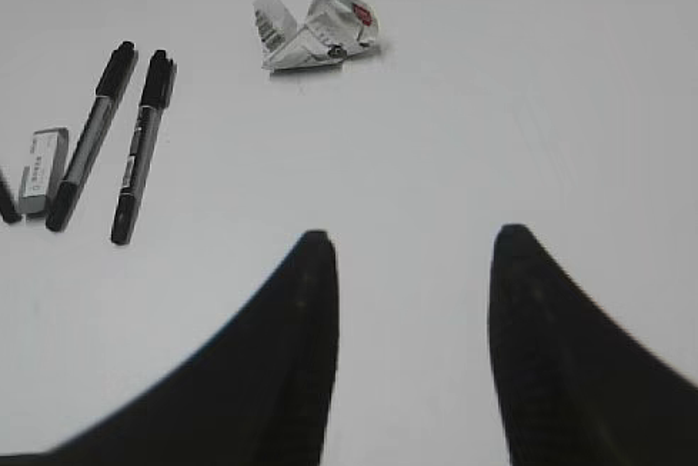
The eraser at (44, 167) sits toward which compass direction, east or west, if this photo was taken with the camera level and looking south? East
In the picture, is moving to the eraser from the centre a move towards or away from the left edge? Towards
